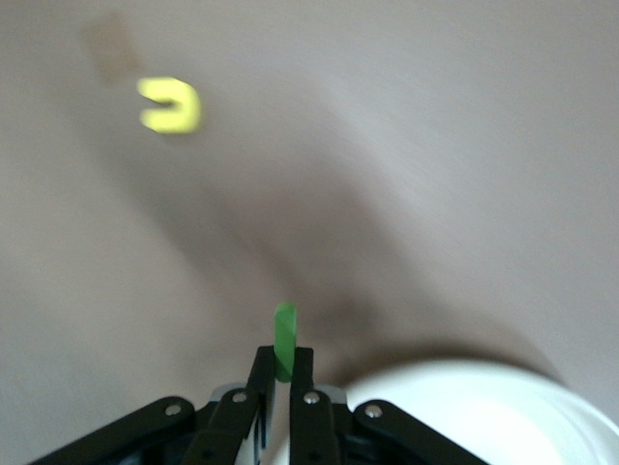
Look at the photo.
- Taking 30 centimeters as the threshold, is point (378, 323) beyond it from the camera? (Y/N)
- N.
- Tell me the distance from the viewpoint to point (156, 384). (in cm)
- I'd estimate 21.3 centimeters.
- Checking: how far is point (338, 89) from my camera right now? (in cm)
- The depth is 17.9 centimeters.
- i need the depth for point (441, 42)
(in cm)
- Approximately 17.2 centimeters.
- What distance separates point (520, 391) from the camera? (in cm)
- Approximately 18.7 centimeters.
